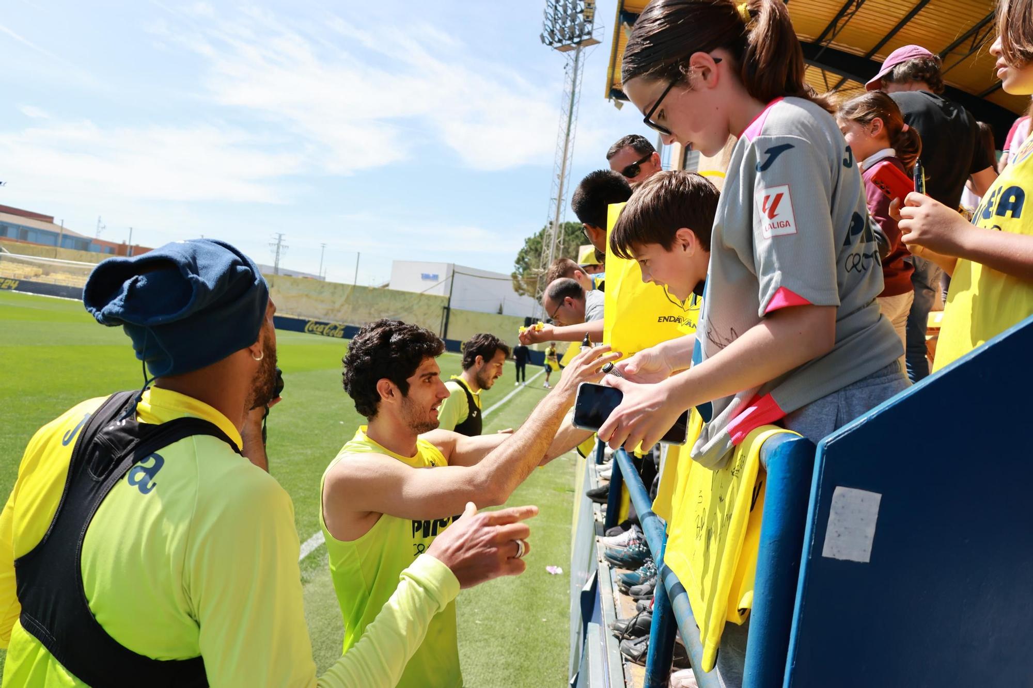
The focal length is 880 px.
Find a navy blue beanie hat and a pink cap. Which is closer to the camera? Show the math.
Navy blue beanie hat: at (182, 303), depth ≈ 131.0 cm
Pink cap: at (896, 61), depth ≈ 236.4 cm
Compare the depths: 131.0 < 236.4
Answer: navy blue beanie hat
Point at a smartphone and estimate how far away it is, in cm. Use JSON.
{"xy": [605, 405], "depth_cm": 126.1}
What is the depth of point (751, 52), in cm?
130.2
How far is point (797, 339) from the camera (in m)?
1.12
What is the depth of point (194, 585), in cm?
122.8
